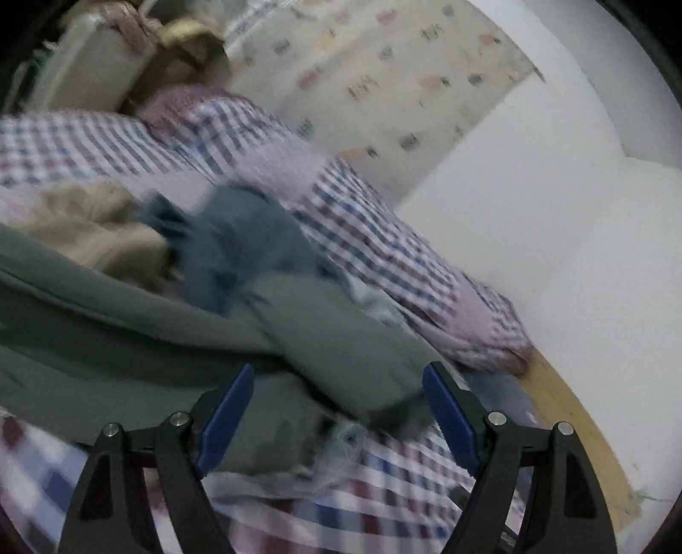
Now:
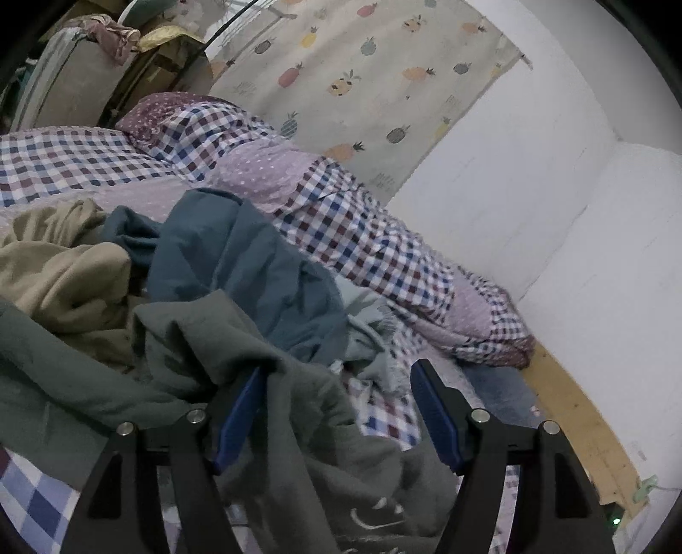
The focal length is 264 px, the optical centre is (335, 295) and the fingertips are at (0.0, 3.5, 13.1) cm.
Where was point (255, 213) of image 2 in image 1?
[280, 208]
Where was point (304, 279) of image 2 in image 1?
[322, 276]
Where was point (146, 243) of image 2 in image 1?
[179, 228]
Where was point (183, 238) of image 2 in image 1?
[217, 228]
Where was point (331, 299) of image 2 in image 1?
[346, 297]
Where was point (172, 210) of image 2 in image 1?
[198, 201]
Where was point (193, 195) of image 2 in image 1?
[222, 189]
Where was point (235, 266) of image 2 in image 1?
[263, 259]
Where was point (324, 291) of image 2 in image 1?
[340, 288]
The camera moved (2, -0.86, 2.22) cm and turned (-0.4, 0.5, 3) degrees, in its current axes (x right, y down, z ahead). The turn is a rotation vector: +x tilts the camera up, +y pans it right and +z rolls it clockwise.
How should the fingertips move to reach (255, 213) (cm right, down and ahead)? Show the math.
In image 1: (280, 208)
Lens distortion: too large to triangulate
Depth: about 33.1 cm
Right of the camera: about -10.7 cm
Down from the camera: about -10.9 cm
From the fingertips = (right, down, depth) - fingertips = (-10.7, -10.9, 33.1) - (0.0, 3.5, 13.1) = (-10.7, -14.4, 20.0) cm
Would closing now pinch that exact spot? no
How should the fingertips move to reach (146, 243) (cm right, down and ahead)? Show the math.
In image 1: (179, 228)
Lens distortion: too large to triangulate
Depth: about 19.9 cm
Right of the camera: about -17.9 cm
Down from the camera: about -4.9 cm
From the fingertips = (right, down, depth) - fingertips = (-17.9, -4.9, 19.9) - (0.0, 3.5, 13.1) = (-17.9, -8.4, 6.8) cm
Would closing now pinch that exact spot? no
